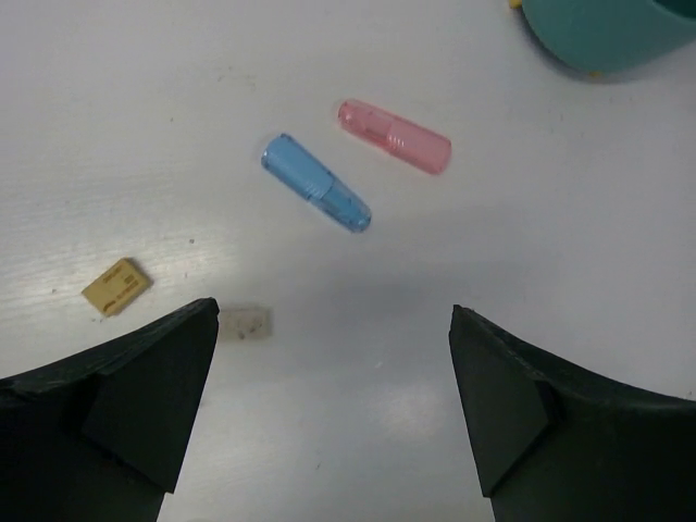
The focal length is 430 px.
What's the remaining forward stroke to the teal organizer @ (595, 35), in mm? ~219 millimeters
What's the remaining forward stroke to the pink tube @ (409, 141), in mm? ~177 millimeters
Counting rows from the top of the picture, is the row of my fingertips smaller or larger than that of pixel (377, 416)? smaller
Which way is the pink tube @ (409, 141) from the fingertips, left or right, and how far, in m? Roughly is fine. 0.05 meters right
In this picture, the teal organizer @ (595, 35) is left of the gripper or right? right
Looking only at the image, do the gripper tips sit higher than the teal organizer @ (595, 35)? no
